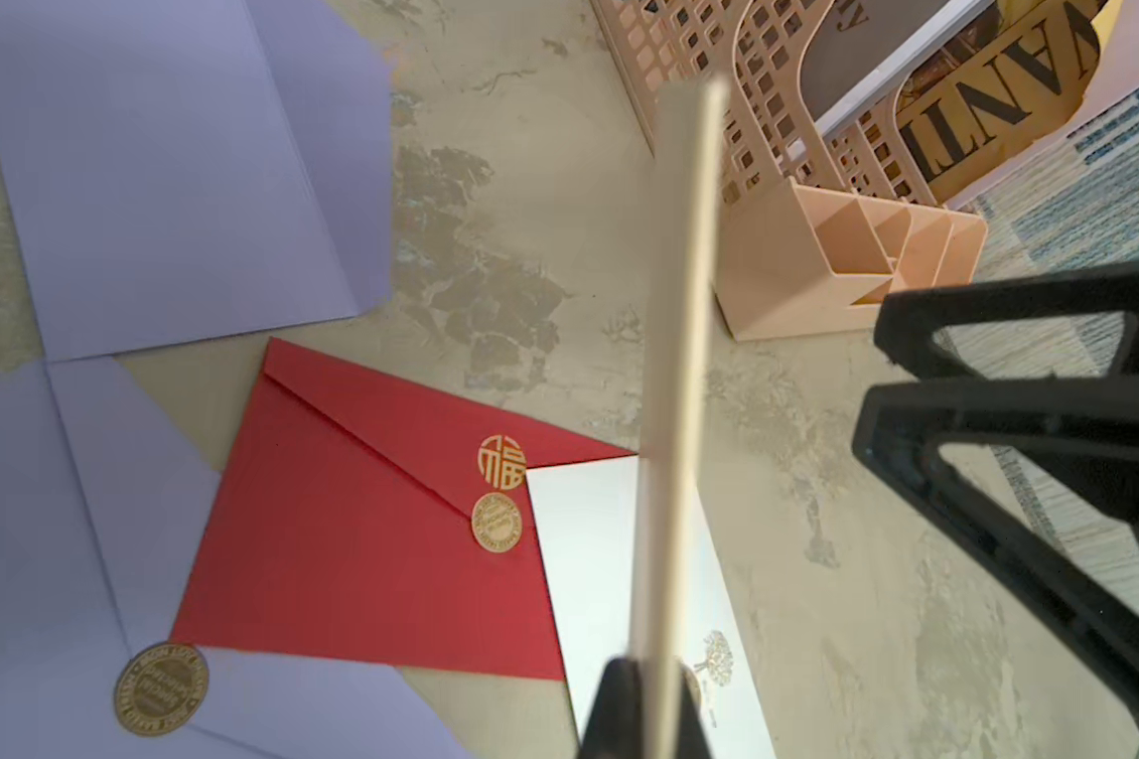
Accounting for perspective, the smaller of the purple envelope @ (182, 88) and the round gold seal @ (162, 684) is the round gold seal.
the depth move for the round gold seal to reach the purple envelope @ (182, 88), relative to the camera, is farther
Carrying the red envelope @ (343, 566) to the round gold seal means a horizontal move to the left in the frame.
